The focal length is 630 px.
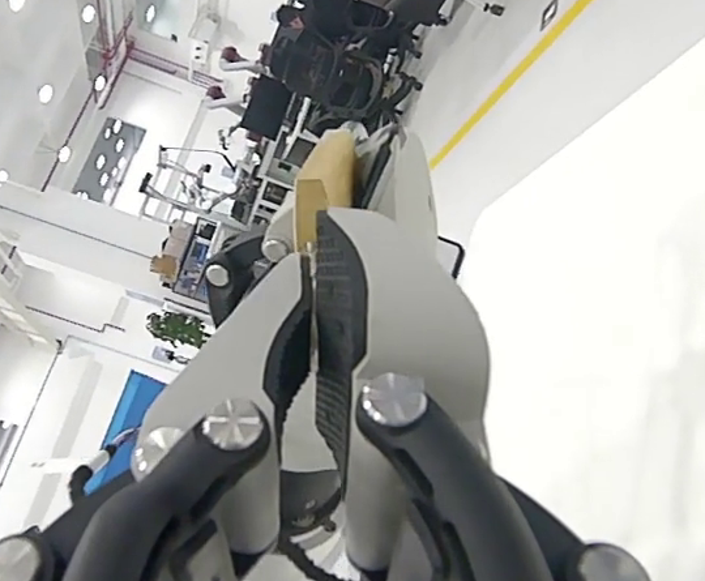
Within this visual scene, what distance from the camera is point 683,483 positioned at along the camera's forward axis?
0.363 metres

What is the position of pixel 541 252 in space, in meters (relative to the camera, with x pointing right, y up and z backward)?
(0.175, 0.038, -0.602)

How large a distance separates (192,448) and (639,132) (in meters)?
0.498

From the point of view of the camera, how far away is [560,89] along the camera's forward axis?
2.680 m

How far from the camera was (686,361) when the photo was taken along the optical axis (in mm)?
387

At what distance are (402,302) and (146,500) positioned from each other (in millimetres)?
58

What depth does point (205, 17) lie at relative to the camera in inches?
279.69

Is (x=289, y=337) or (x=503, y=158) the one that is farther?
(x=503, y=158)

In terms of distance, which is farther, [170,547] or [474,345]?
[474,345]

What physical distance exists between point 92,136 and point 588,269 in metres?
7.891

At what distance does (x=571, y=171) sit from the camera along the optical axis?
589 mm

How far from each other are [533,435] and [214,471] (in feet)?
1.530

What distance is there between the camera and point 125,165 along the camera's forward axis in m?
7.131

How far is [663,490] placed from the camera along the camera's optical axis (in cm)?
37.6

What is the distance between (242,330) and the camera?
127 mm

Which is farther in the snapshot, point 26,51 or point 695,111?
point 26,51

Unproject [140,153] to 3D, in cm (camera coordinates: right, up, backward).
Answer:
(-249.5, 166.0, -719.2)

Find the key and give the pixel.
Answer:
[302, 243]
